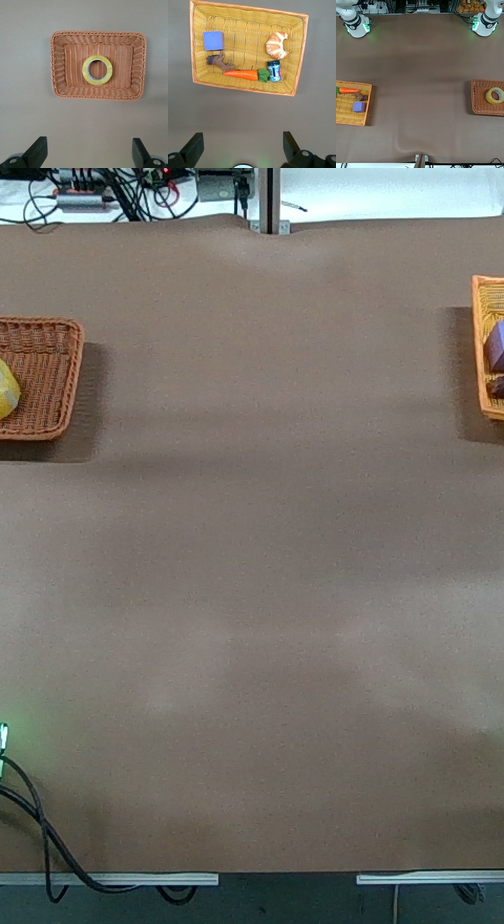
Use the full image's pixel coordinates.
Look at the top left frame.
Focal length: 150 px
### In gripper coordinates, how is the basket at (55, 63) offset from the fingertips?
157 millimeters to the left, 132 millimeters up, 392 millimeters forward

